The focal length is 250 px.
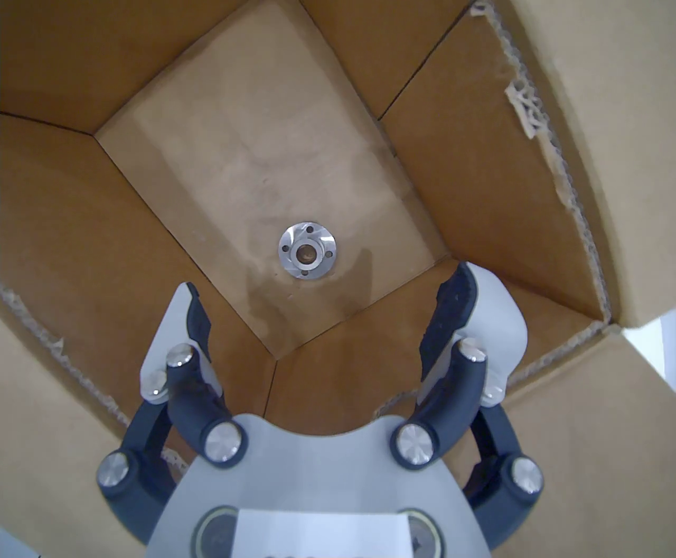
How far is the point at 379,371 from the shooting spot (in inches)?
6.79

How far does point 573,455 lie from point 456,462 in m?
0.050

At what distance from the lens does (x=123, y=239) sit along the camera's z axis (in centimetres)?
18.7

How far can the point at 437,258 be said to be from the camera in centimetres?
25.3

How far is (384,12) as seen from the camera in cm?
12.0

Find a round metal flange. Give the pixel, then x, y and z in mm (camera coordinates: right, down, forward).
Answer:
(306, 252), at (-23, -16, 240)

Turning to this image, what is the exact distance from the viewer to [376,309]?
24.9 cm

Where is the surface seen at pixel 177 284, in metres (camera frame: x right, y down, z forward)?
(-0.130, 0.013, 0.213)

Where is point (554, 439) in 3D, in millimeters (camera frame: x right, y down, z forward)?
(100, 75, 101)

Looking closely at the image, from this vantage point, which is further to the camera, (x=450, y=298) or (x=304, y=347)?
(x=304, y=347)

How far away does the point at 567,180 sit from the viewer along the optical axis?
0.092 metres

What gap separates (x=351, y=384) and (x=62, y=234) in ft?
0.682

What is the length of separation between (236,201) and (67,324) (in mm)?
154

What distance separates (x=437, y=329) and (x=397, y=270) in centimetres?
16.5

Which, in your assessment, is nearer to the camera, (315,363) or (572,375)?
(572,375)

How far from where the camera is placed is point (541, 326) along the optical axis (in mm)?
128

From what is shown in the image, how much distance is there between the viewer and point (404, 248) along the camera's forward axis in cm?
24.9

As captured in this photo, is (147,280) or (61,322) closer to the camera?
(61,322)
